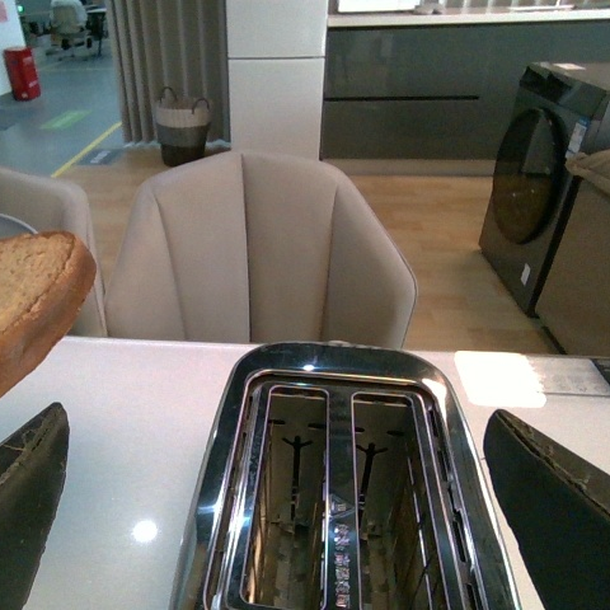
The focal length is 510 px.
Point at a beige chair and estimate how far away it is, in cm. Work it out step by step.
Position in the image: (259, 248)
Opposite edges: (122, 243), (399, 252)
Span in the image = sqrt((399 - 122)^2 + (252 - 243)^2) = 277 px
Actual span: about 44.9 cm
Depth = focal length * actual span / span in the image = 510 * 44.9 / 277 = 82.7 cm
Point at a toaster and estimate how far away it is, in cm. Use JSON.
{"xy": [336, 483], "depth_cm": 26.7}
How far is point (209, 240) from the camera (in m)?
0.860
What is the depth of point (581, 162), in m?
1.629
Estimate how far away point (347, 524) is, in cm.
24.6
